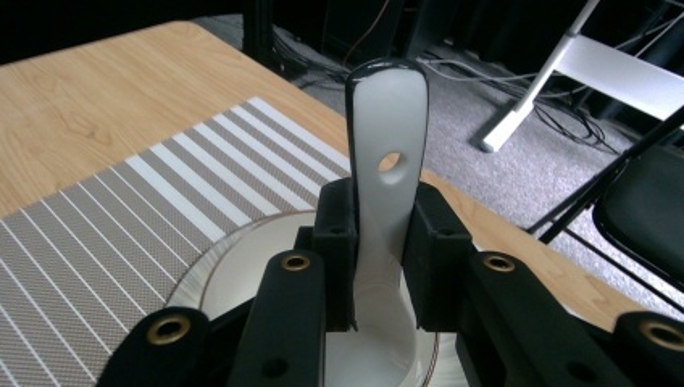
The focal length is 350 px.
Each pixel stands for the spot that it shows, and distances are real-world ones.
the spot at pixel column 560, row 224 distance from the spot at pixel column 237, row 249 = 0.751 metres
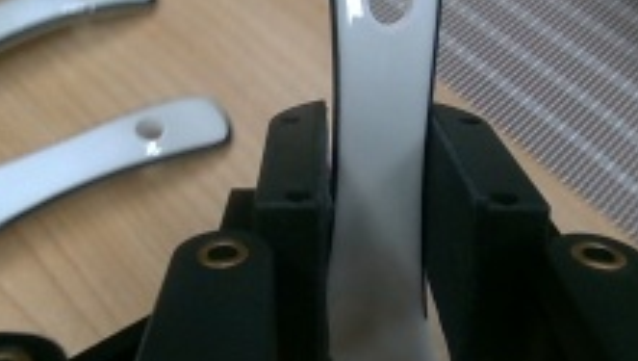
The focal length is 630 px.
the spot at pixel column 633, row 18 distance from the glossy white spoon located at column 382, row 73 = 0.137 metres
